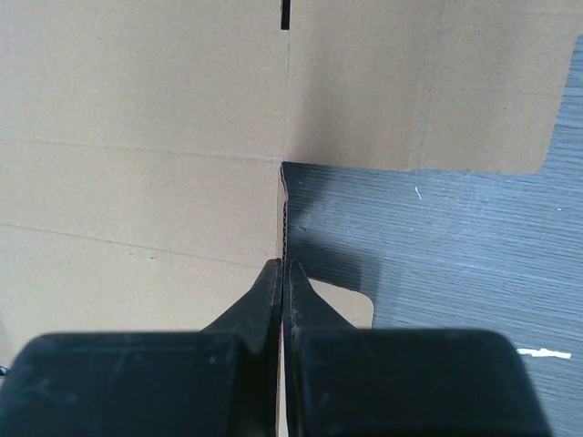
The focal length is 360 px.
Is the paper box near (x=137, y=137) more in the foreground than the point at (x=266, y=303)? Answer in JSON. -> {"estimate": false}
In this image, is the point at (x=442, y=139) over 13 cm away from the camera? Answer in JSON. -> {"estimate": true}
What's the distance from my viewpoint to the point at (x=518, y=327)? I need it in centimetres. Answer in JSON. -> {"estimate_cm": 21.8}
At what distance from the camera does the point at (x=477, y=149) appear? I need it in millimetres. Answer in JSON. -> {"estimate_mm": 172}
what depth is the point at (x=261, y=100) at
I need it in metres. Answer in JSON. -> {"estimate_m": 0.187}
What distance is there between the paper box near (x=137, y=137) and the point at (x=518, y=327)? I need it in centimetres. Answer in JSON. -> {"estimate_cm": 25.9}
